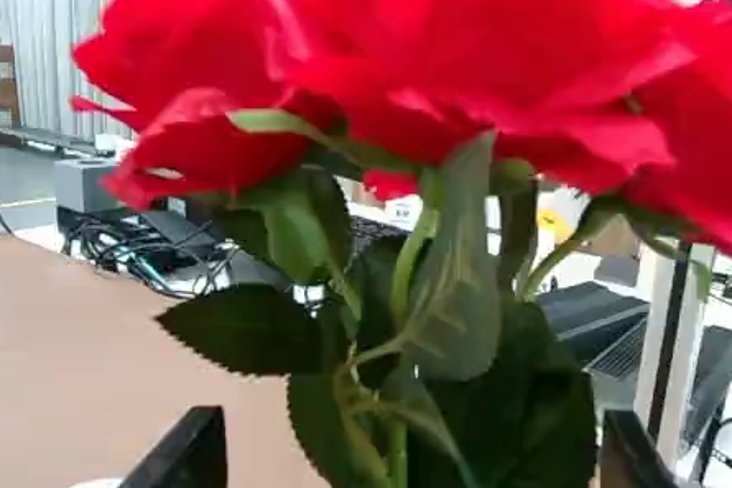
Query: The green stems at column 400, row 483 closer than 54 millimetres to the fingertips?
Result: Yes.
